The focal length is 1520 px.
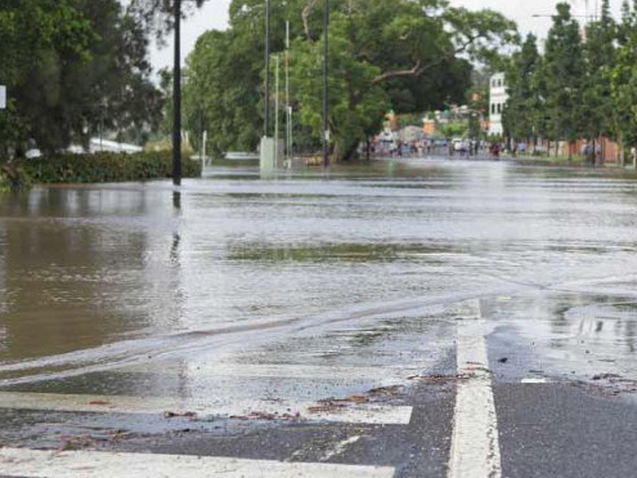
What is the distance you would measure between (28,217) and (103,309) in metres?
14.8

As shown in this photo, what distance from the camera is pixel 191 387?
28.0 feet

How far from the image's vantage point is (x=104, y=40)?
169ft

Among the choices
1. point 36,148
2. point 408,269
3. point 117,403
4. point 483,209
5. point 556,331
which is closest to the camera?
point 117,403

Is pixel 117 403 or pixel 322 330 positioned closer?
pixel 117 403

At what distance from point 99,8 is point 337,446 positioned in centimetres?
4585

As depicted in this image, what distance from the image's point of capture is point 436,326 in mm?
11285

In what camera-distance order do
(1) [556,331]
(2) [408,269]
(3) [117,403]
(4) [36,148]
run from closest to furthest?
(3) [117,403]
(1) [556,331]
(2) [408,269]
(4) [36,148]

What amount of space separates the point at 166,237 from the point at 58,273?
19.1ft

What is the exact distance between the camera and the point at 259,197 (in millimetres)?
36890

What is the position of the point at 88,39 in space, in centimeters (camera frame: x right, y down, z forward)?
(-650, -566, 4395)

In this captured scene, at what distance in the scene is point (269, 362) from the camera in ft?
31.0

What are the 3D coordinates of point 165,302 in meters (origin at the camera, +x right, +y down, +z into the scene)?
(-1.29, 0.53, 12.99)

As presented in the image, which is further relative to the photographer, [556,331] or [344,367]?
[556,331]

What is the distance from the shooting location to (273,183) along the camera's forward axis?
49.5m

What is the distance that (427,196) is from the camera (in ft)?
128

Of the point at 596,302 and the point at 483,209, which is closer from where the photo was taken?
the point at 596,302

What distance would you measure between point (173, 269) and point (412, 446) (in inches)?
381

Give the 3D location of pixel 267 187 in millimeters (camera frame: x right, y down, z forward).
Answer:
(-1503, -1518, 45192)

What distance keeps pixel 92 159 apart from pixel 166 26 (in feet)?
19.7

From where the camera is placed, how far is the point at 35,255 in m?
18.0

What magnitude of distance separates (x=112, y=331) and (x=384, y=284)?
4.11 metres

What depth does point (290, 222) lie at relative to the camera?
84.4 feet
